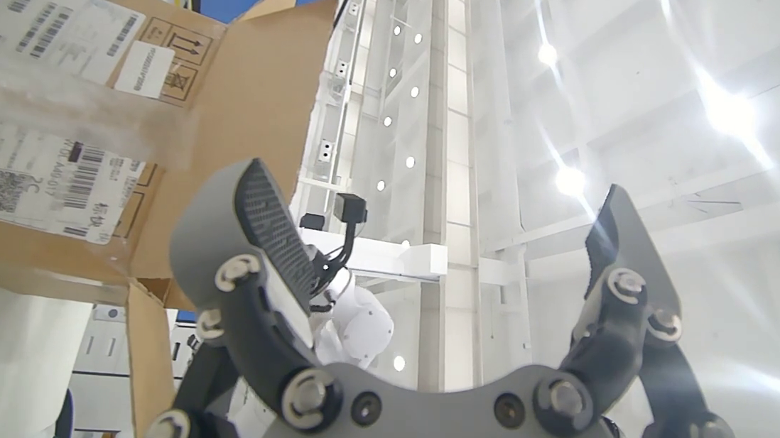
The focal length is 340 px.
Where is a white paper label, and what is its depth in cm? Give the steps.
Position in the image: (145, 67)
Edge pixels: (124, 62), (166, 77)
Size in the image = √((166 − 124)² + (77 − 62)²) = 45 px
Physical size ≈ 3.1 cm
Depth = focal length × physical size / size in the image = 340 × 3.1 / 45 = 23.4 cm
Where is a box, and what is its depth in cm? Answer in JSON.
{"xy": [244, 80], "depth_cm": 25.9}
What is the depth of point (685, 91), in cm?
336.4
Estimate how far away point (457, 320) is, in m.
4.740
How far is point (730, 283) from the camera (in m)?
3.016
